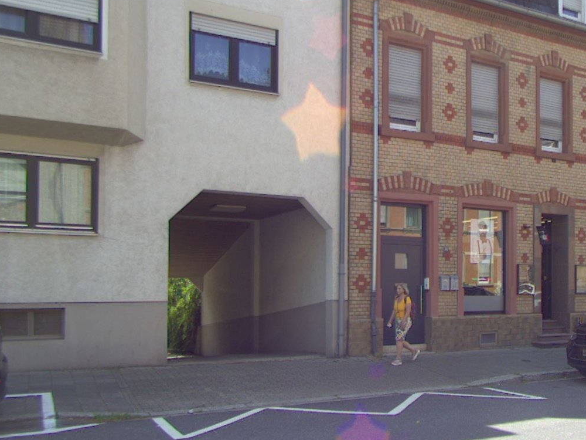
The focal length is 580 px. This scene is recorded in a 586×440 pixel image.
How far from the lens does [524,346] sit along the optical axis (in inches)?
519

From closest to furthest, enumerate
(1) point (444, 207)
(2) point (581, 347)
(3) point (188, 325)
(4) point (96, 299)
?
(2) point (581, 347), (4) point (96, 299), (1) point (444, 207), (3) point (188, 325)

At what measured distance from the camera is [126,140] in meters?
10.5

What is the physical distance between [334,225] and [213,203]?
2.99 metres

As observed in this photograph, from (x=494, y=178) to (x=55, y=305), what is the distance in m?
9.63

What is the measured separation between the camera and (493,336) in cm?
1303

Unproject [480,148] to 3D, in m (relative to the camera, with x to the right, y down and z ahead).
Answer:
(4.39, -1.63, 13.27)

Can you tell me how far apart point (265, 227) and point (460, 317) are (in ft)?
19.4

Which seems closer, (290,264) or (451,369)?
(451,369)

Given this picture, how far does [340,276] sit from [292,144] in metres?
2.73

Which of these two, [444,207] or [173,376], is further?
[444,207]

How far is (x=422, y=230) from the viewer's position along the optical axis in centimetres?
1269

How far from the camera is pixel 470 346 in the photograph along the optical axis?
1278cm

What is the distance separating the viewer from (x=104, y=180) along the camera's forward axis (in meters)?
10.4

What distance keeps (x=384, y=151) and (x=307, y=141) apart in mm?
1732

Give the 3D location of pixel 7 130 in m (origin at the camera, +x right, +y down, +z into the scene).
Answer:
(-4.47, -1.33, 9.92)

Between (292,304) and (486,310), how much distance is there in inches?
184

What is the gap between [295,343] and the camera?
13.8 meters

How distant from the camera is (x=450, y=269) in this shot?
1277cm

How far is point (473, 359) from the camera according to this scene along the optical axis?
37.3 feet

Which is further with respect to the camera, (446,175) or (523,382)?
(446,175)

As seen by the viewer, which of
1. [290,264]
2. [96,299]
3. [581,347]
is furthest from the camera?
[290,264]

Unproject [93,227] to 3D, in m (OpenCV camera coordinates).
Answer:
(-3.35, 0.15, 10.33)
